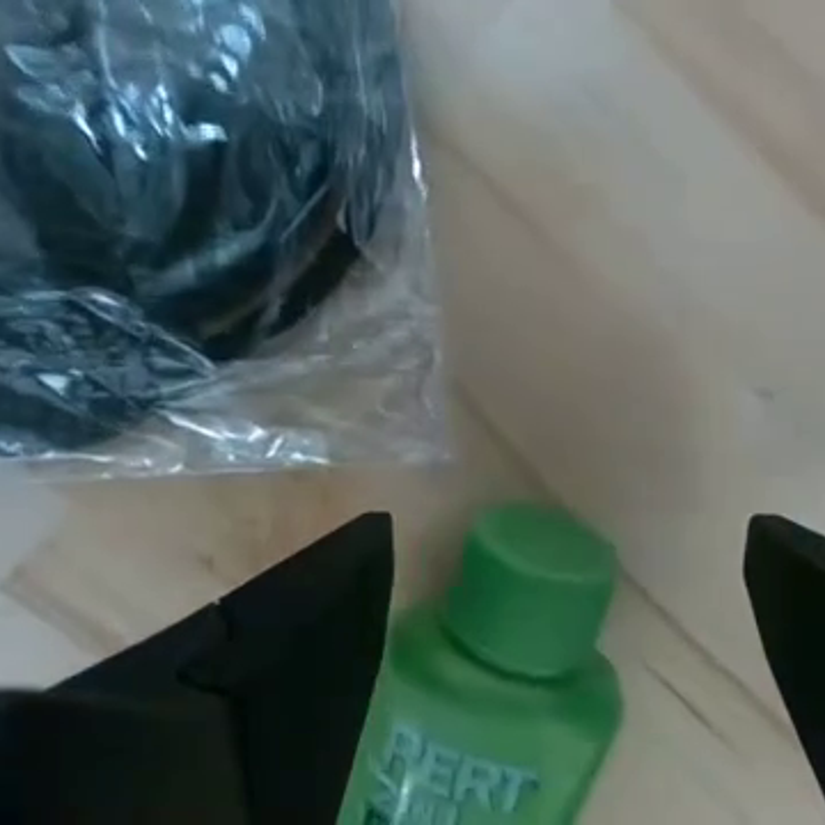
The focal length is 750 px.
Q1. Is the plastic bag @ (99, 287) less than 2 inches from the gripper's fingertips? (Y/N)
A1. N

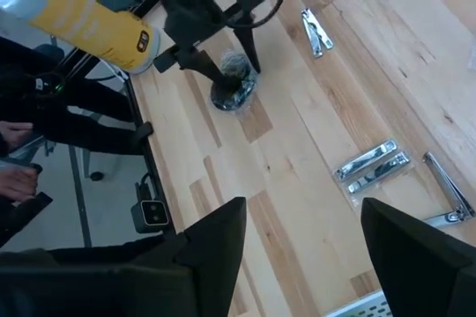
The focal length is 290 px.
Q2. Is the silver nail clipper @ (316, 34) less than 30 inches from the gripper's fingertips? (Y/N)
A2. Y

